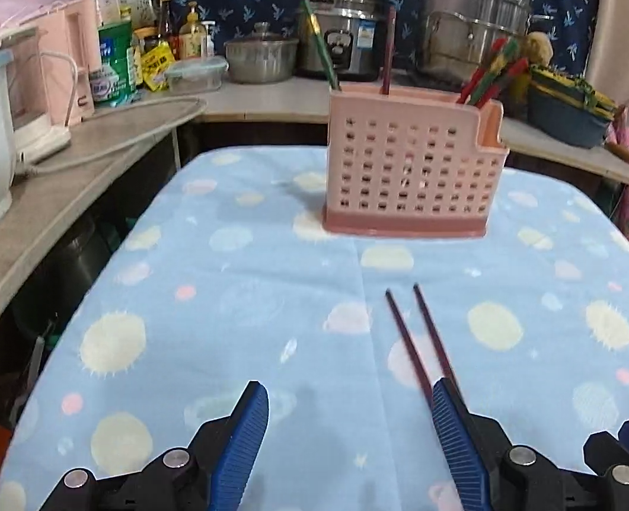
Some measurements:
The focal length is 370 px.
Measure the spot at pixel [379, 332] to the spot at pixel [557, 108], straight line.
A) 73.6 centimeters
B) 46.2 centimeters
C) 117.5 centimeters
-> A
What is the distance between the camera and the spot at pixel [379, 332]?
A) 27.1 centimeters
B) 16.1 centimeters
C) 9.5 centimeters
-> A
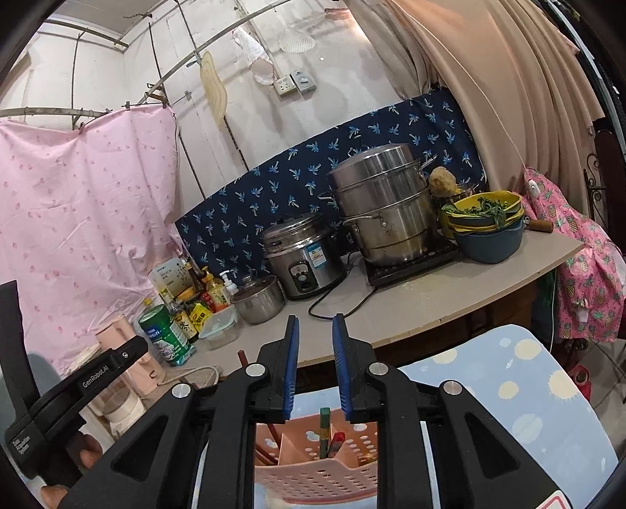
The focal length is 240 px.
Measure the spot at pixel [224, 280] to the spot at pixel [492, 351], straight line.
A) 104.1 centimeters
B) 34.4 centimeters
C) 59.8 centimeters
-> A
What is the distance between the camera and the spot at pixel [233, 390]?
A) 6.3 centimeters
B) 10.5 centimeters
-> A
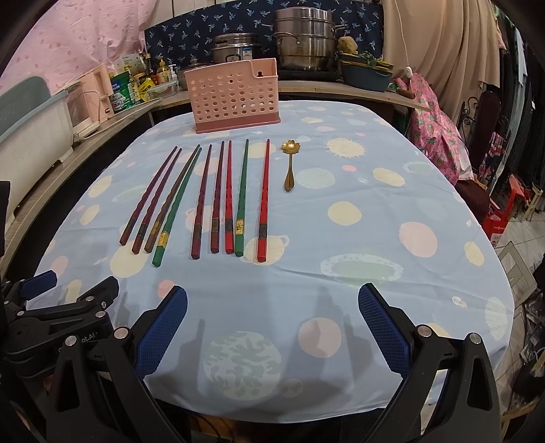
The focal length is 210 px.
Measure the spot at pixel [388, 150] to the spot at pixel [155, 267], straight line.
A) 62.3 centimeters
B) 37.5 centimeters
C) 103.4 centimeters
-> B
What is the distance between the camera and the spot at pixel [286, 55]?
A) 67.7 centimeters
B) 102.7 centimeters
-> A
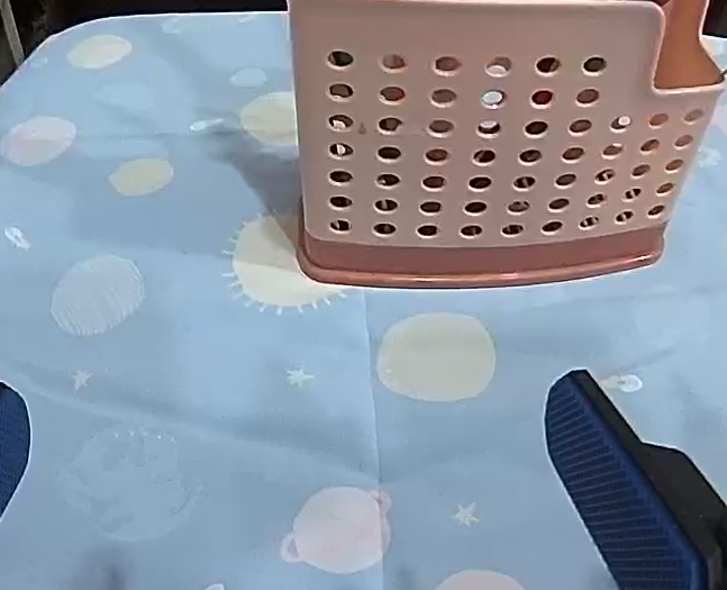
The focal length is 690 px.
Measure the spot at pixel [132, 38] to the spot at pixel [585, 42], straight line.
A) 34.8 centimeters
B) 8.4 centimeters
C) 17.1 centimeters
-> A
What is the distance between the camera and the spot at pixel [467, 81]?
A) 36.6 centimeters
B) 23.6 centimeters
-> B
